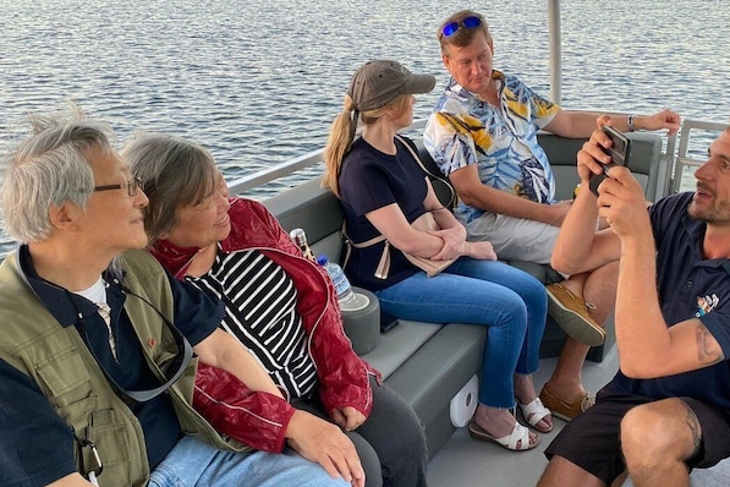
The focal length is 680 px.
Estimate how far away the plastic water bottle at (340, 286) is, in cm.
206.8
